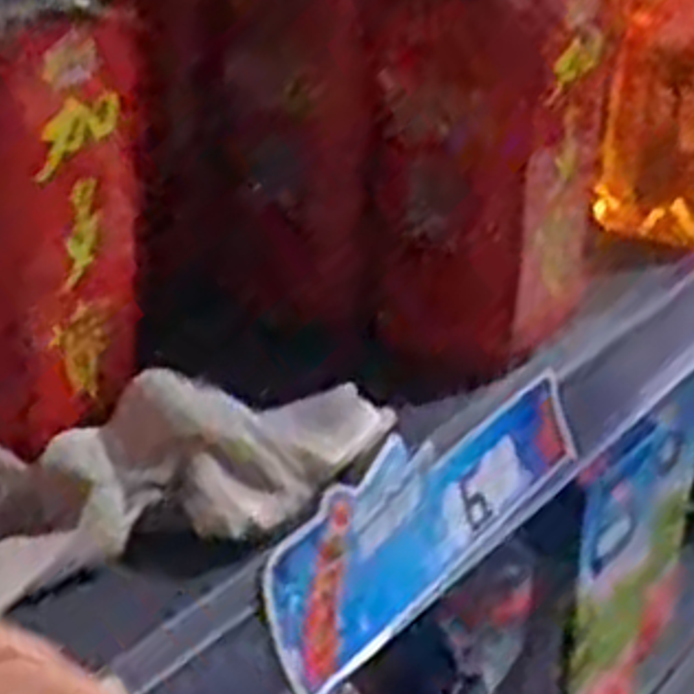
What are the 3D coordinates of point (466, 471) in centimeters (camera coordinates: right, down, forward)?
(4.4, 4.6, 57.8)

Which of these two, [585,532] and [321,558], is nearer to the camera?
[321,558]

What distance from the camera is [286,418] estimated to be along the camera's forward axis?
53.5cm

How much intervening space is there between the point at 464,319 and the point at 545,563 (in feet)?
0.621

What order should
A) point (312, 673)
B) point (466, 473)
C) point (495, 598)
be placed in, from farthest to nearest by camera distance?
point (495, 598) > point (466, 473) > point (312, 673)

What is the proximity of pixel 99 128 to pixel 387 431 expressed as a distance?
5.46 inches

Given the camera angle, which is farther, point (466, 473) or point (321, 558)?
point (466, 473)

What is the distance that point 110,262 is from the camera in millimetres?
530

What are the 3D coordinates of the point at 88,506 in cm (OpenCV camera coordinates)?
(-7.9, 4.9, 48.3)

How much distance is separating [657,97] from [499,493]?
23.9 cm

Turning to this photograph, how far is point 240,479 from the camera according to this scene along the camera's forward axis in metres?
0.509

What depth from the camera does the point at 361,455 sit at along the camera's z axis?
21.00 inches

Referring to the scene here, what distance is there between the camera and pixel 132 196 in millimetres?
531

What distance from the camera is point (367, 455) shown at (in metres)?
0.534

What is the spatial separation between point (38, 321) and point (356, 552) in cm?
12.7

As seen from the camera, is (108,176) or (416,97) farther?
(416,97)

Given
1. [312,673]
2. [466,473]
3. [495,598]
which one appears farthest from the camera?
[495,598]

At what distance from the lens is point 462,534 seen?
574mm

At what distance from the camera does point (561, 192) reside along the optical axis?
2.045 feet

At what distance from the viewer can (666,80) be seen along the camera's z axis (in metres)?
0.733

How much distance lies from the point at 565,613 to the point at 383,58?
1.048 ft

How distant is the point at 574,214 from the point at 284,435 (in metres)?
0.177

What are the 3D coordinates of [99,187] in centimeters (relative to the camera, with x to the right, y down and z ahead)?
(-7.7, -5.0, 50.5)
